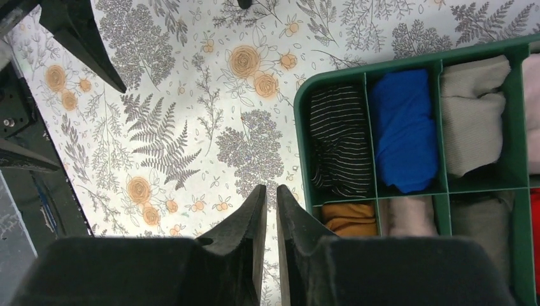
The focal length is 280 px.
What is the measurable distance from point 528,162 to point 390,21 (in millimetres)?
187

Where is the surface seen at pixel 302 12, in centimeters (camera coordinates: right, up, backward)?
(3.4, 16.7, -31.8)

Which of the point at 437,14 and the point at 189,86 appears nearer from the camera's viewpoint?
the point at 437,14

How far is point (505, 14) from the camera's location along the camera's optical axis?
10.71 inches

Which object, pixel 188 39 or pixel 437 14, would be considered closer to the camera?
pixel 437 14

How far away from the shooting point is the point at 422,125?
24.0cm

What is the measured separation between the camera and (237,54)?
0.34 m

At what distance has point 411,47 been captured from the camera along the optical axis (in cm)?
29.4

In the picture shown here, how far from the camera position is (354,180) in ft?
0.85

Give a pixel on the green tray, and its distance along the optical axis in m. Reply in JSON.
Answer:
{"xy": [304, 102], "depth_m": 0.250}

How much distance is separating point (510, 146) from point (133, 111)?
17.04 inches

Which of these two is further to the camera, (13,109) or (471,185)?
(13,109)

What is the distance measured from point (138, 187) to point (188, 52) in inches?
8.08

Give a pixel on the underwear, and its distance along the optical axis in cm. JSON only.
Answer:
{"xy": [341, 137], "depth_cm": 25.1}

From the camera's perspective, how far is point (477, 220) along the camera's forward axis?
24.7 centimetres

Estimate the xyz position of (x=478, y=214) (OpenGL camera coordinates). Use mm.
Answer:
(186, -53, -246)

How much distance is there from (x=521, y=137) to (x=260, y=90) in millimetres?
257

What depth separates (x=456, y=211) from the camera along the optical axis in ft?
0.83

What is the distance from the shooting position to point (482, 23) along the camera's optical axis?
277 millimetres
